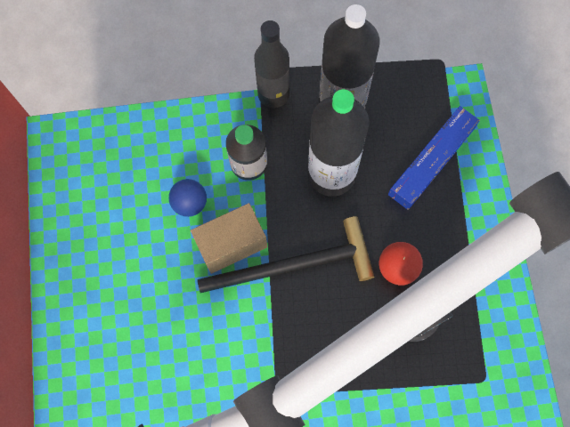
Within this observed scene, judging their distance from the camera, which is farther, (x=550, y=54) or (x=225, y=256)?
(x=550, y=54)

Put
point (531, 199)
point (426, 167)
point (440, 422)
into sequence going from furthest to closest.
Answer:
point (426, 167), point (440, 422), point (531, 199)

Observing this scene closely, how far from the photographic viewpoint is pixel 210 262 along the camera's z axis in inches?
47.40

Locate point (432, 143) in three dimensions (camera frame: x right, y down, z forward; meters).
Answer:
(0.263, -0.125, 1.299)

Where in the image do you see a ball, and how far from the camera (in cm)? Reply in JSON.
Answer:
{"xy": [187, 197], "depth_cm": 124.6}

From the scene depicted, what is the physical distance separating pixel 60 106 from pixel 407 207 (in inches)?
45.66

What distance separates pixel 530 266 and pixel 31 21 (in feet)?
5.098

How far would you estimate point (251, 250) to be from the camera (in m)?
1.254

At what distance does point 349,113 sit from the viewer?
3.423 ft

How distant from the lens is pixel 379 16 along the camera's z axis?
2104 mm

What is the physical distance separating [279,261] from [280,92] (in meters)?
0.306

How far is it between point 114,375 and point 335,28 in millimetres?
676

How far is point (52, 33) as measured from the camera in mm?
2098

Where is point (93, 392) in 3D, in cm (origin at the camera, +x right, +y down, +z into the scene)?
(-32.0, 30.1, 121.9)

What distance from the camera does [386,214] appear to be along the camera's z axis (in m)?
1.301

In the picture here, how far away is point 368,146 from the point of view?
133.8 centimetres

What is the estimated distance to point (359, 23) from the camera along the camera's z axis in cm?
106.4
